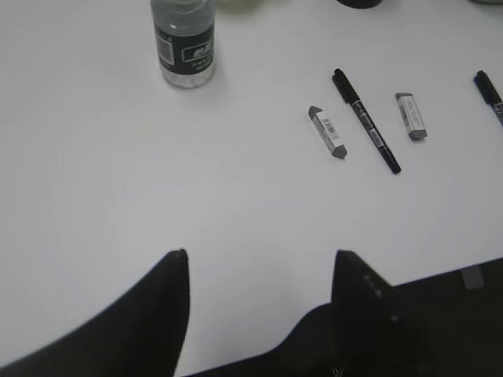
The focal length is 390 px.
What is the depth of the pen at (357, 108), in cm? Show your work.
True size ≈ 13.8 cm
Opposite edges: (334, 70), (398, 173)
Size in pixels = √((398 − 334)² + (173 − 70)²) = 121 px
Distance = focal length × true size / size in pixels = 390 × 13.8 / 121 = 44.5 cm
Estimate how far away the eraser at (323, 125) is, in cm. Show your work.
True size ≈ 6.4 cm
Opposite edges: (312, 106), (343, 158)
Size in pixels = √((343 − 312)² + (158 − 106)²) = 61 px
Distance = focal length × true size / size in pixels = 390 × 6.4 / 61 = 40.9 cm
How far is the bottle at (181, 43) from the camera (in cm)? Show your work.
True size ≈ 5.6 cm
Opposite edges: (156, 44), (213, 43)
Size in pixels = √((213 − 156)² + (44 − 43)²) = 57 px
Distance = focal length × true size / size in pixels = 390 × 5.6 / 57 = 38.3 cm
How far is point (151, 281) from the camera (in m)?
0.095
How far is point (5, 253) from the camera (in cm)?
33.2
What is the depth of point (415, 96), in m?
0.449
